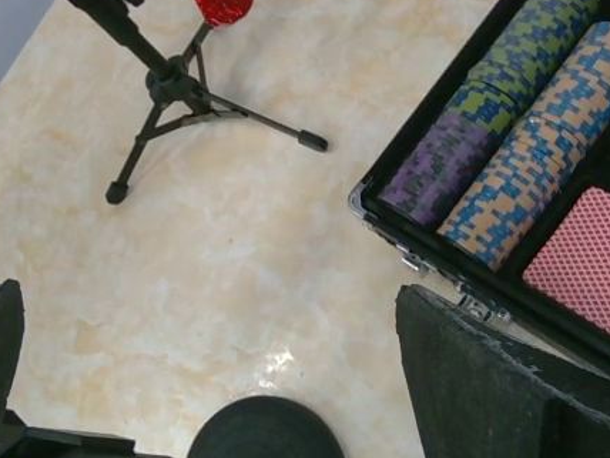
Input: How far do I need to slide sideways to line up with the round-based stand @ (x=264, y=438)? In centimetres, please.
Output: right: 3 cm
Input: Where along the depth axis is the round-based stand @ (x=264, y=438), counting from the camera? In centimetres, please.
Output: approximately 38 cm
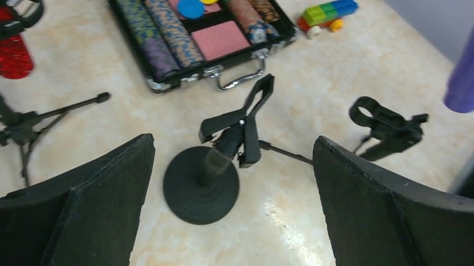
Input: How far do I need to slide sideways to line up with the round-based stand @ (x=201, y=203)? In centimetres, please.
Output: left: 4 cm
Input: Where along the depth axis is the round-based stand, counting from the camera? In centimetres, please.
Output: approximately 39 cm
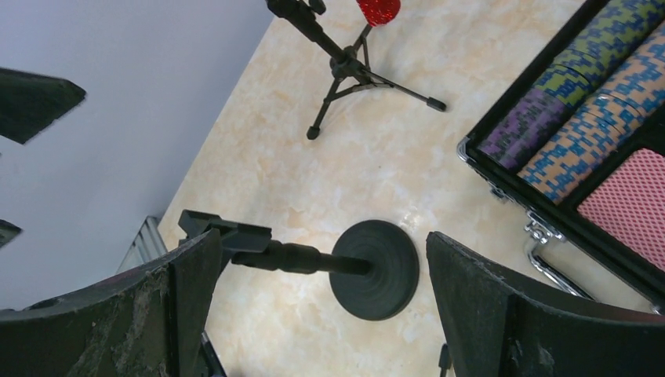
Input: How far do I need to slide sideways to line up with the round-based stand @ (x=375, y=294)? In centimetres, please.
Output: right: 5 cm
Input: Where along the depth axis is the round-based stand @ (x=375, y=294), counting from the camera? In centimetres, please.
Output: approximately 36 cm
